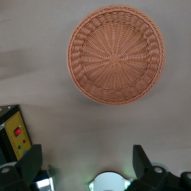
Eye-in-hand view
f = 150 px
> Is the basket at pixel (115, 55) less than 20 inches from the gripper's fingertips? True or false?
true
